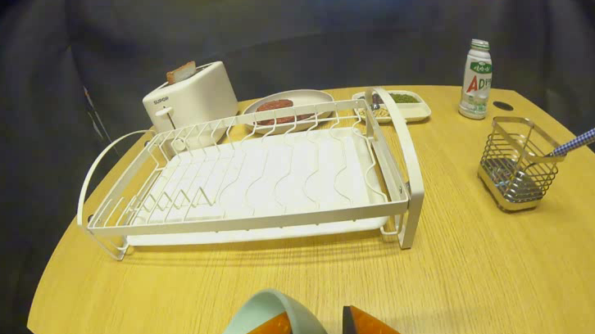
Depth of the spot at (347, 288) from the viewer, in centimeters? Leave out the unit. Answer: 22.3
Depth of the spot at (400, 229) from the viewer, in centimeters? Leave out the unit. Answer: 24.6
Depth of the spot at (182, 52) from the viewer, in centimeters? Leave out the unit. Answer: 70.7
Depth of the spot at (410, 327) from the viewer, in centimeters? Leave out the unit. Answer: 17.1
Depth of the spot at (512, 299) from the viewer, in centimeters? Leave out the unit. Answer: 15.7
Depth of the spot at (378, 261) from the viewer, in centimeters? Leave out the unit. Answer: 24.2
